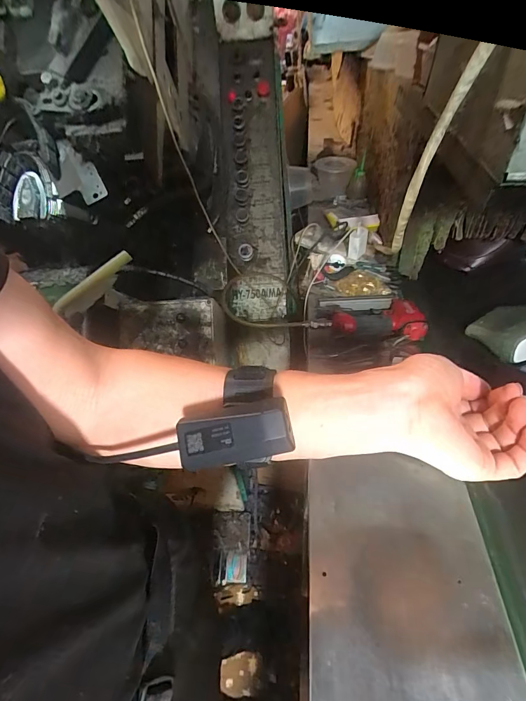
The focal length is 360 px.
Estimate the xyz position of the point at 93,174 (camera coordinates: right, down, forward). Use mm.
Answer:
(-320, -334, 677)

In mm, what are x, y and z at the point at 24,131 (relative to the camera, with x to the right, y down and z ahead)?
(-464, -425, 695)

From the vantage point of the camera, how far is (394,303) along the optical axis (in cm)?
78.9

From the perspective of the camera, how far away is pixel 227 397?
22.7 centimetres

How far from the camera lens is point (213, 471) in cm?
109.5

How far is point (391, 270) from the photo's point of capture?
37.15 inches

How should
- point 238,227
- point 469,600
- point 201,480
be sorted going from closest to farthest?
point 469,600 → point 201,480 → point 238,227

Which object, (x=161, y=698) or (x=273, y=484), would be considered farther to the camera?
(x=273, y=484)

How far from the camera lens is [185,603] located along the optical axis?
0.314 metres

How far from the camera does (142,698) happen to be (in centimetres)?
23.3

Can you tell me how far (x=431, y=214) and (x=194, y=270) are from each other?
0.712 meters

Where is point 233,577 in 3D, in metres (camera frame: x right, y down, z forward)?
(-0.097, 0.748, 1.178)

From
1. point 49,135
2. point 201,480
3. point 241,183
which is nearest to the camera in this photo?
point 49,135

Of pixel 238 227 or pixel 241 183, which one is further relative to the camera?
pixel 241 183

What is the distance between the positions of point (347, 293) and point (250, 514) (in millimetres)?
905

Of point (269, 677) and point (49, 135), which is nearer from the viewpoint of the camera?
point (49, 135)

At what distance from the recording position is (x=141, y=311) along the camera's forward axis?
0.899 meters

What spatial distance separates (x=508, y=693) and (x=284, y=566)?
3.142ft

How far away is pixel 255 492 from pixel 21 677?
1289 millimetres

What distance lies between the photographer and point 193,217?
124.8cm

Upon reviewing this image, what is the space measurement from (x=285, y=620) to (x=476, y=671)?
882 mm

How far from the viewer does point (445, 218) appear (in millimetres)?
784

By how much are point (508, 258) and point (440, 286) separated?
0.562 ft
